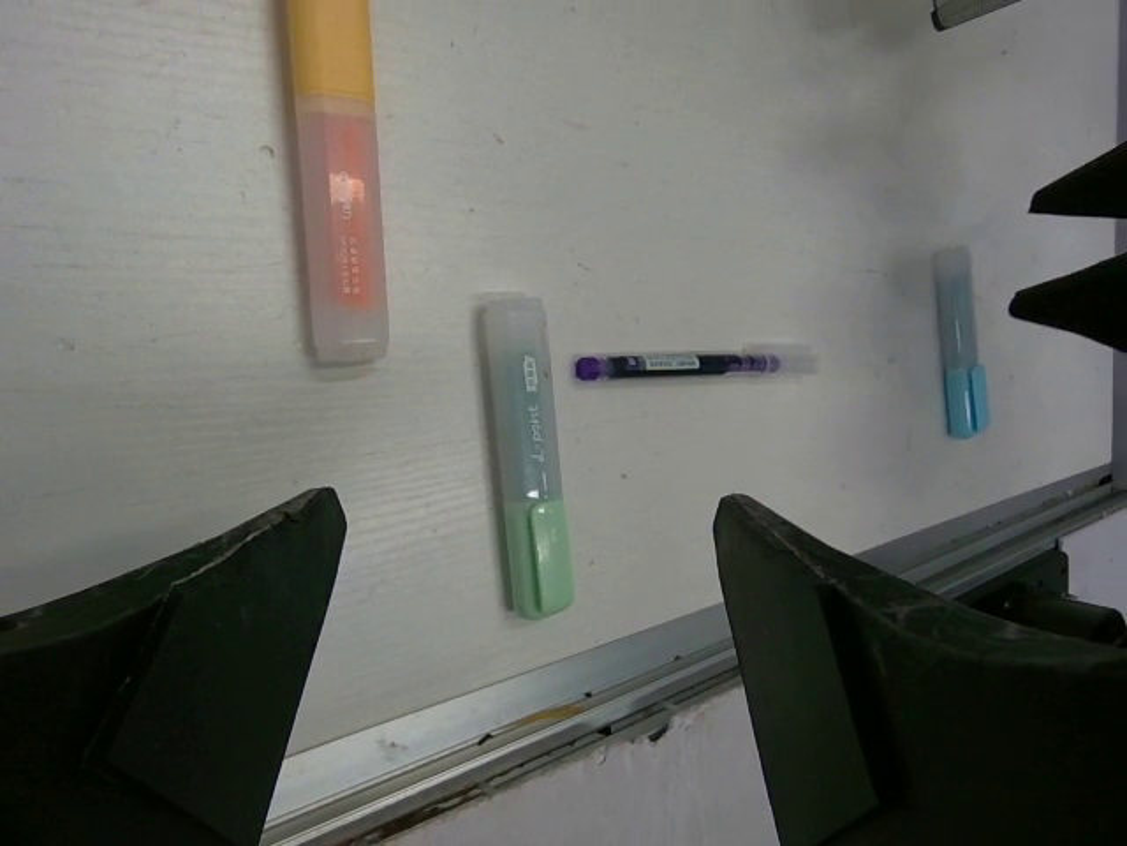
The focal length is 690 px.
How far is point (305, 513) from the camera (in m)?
0.131
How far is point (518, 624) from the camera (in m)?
0.265
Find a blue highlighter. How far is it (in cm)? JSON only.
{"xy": [964, 378], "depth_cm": 41.8}
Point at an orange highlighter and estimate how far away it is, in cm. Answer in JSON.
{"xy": [330, 30], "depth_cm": 19.9}
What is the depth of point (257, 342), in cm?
20.8
